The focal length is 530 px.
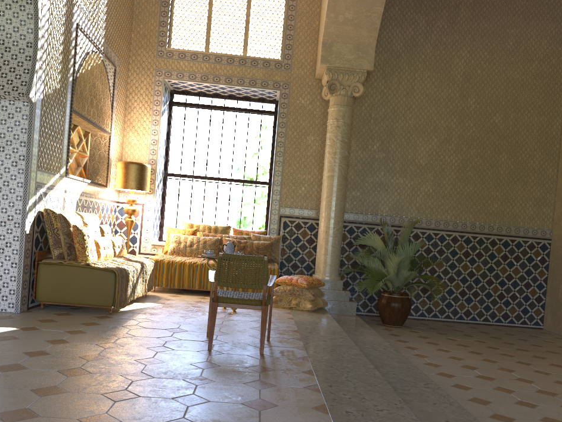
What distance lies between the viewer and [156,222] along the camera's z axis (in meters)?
13.3

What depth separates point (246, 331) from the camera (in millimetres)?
7794

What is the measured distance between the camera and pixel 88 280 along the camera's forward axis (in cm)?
819

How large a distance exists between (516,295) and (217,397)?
424 inches

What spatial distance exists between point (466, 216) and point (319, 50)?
17.9ft

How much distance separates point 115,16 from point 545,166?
10.8 meters

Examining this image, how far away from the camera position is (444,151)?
1321cm

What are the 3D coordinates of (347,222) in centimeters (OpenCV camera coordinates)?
(165, 29, 1305)

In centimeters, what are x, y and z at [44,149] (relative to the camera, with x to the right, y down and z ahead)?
(-369, -96, 841)

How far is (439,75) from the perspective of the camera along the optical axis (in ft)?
43.6

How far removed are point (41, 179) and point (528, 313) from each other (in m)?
11.5

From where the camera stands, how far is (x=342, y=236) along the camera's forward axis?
40.4 ft

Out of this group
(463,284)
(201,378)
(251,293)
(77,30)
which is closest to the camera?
(201,378)

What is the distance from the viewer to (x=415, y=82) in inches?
522

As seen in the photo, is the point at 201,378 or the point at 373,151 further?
the point at 373,151

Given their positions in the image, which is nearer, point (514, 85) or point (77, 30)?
point (77, 30)

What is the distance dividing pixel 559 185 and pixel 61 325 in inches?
466

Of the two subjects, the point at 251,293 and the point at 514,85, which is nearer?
the point at 251,293

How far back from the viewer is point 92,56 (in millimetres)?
10305

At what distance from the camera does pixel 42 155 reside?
8.34 m

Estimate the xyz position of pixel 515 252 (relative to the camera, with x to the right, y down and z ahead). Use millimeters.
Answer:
(5930, 1045, 13190)

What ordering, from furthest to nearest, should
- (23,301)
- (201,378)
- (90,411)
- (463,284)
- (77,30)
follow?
(463,284)
(77,30)
(23,301)
(201,378)
(90,411)

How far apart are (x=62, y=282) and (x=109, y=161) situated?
14.4 ft
